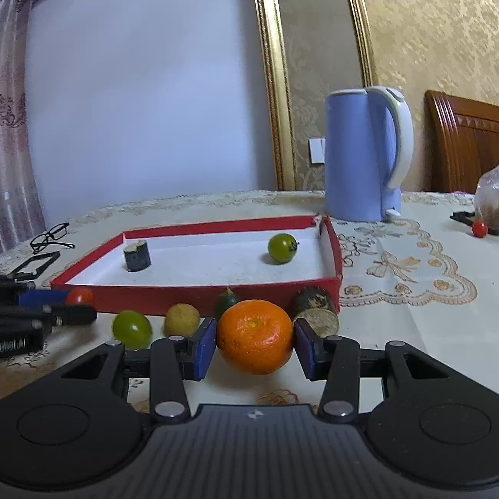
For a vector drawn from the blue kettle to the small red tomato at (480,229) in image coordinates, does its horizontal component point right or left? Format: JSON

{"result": "right"}

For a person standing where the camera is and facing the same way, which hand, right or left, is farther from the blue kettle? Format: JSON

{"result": "left"}

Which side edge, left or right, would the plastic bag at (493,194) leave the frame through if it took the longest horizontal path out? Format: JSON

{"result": "left"}

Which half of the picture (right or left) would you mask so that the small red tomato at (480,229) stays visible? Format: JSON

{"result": "left"}

